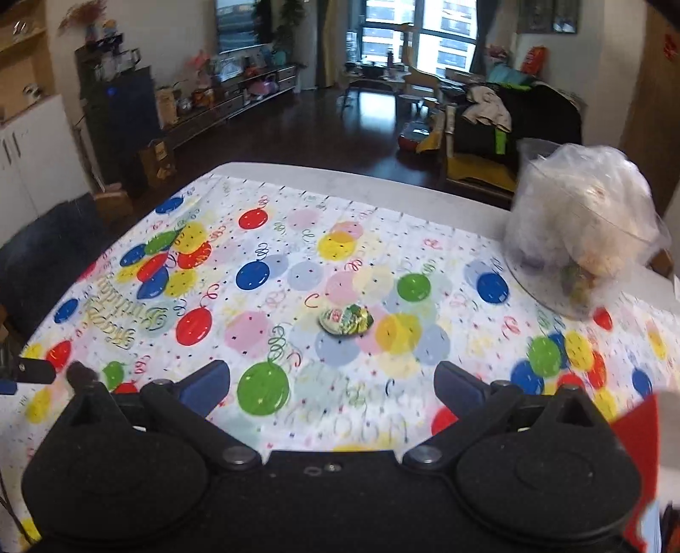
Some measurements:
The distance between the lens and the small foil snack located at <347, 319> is 295 millimeters.
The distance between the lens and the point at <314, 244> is 391 millimeters.
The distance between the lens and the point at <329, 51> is 3550 millimeters.
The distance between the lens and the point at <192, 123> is 2172 millimeters.
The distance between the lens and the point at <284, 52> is 3250 millimeters.
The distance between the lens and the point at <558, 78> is 1508 millimeters.
